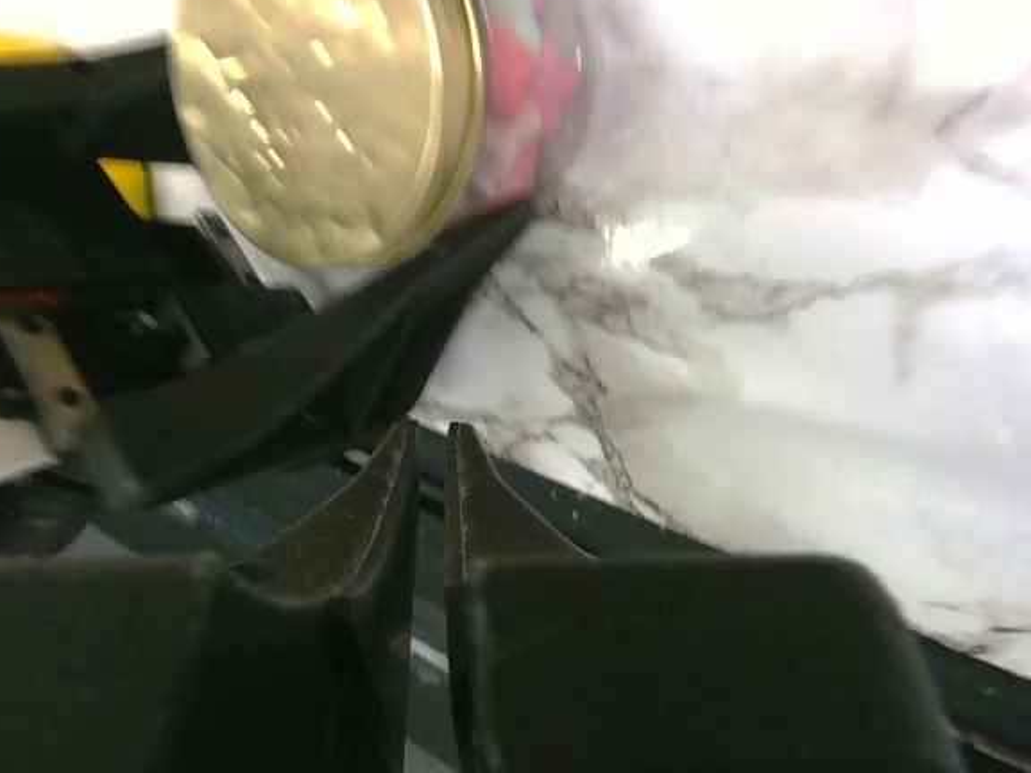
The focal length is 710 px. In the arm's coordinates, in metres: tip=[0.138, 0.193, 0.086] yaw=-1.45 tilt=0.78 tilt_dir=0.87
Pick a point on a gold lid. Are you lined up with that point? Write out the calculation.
Gold lid: pixel (321, 58)
Spot straight below the gripper: (581, 346)
Gap right in the picture ≈ -0.029 m
Gap up in the picture ≈ 0.076 m
Picture right, in the arm's axes = (cos(yaw), sin(yaw)) = (cos(-1.45), sin(-1.45)) = (0.121, -0.993)
Picture up, in the arm's axes = (-sin(yaw), cos(yaw)) = (0.993, 0.121)
Move = gap right · picture right + gap up · picture up = -0.029 · (0.121, -0.993) + 0.076 · (0.993, 0.121) = (0.072, 0.038) m
Target = tip + move = (0.138, 0.193) + (0.072, 0.038) = (0.210, 0.231) m
Length of the move = √(0.072² + 0.038²) = 0.081 m
Lined up (within 0.02 m)? 0.081 ≥ 0.02, so no
